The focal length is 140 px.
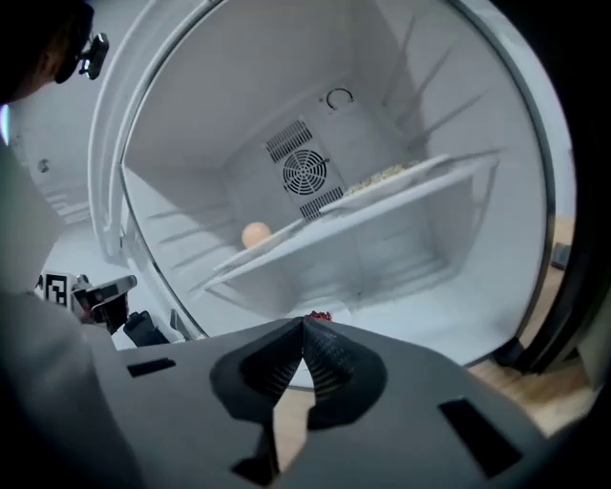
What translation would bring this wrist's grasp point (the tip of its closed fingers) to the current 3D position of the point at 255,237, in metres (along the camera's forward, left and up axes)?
(0.093, 0.066, 0.068)

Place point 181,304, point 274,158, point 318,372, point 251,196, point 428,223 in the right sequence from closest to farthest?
point 318,372
point 181,304
point 428,223
point 274,158
point 251,196

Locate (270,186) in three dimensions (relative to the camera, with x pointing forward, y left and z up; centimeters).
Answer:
(28.0, 7.3, 12.6)

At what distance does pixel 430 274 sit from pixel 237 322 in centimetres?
33.6

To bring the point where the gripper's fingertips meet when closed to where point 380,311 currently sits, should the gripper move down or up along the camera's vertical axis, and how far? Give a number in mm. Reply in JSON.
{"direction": "down", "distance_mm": 48}

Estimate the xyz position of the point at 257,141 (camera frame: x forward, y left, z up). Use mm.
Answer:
(251, 101, 219)

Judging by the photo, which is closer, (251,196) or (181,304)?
(181,304)

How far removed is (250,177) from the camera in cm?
28.3

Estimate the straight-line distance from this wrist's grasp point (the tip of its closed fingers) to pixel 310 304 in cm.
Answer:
22.7

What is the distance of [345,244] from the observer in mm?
282

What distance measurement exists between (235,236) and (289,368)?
0.263 metres

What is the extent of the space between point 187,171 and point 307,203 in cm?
25.0

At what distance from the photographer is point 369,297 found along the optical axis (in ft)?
0.802

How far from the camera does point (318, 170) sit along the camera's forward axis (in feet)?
0.799

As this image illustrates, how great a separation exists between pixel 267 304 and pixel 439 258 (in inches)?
13.53

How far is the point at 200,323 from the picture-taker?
165mm

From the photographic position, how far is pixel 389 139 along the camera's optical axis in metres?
0.190

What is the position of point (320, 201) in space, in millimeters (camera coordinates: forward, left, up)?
(264, -26, 87)

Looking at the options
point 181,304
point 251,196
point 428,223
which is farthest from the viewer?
point 251,196

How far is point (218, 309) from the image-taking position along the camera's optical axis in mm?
195

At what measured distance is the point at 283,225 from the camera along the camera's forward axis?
0.304m

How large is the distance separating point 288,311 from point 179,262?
0.246 m

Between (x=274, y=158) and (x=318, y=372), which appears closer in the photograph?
(x=318, y=372)

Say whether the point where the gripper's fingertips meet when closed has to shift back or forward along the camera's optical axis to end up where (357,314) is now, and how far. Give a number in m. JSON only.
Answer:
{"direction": "forward", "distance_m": 0.119}

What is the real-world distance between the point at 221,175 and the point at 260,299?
0.295 m

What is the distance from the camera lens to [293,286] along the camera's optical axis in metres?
0.353
